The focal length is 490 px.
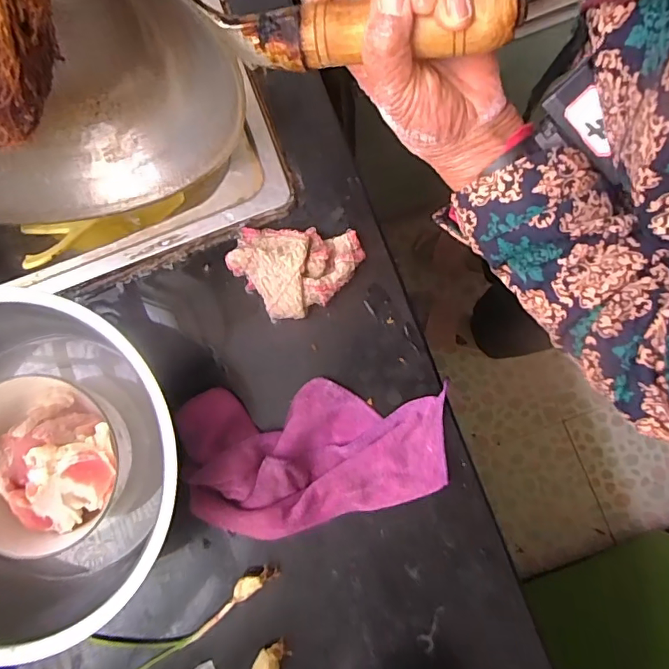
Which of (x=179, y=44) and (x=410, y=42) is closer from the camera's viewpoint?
(x=410, y=42)

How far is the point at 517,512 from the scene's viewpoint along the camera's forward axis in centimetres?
124.3

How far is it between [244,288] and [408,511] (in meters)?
0.247

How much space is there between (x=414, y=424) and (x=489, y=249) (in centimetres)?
17.0

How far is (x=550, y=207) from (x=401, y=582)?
12.81 inches

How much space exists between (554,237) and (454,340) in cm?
100.1

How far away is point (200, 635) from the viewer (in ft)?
1.389

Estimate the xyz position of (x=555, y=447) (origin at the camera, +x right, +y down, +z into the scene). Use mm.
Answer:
(544, 279, 1224)

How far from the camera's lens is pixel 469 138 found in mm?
303

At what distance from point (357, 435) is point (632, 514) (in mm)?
1060

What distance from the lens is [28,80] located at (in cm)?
25.4

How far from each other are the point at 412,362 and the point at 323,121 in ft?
0.785

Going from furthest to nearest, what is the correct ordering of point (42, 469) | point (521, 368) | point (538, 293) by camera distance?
point (521, 368), point (42, 469), point (538, 293)

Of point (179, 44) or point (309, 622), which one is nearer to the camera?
point (179, 44)

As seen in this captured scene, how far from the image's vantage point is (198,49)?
372 mm

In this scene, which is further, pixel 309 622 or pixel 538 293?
pixel 309 622

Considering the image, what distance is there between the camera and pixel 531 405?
4.011 feet

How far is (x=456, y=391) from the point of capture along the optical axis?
1.246m

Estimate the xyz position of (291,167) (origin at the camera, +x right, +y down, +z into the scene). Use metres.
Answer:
(-0.040, -0.155, 0.455)

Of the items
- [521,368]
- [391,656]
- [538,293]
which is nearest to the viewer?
[538,293]

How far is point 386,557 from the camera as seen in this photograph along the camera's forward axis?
1.409 ft

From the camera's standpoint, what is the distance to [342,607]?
1.394 feet

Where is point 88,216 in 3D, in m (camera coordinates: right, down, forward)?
(-0.252, -0.122, 0.500)
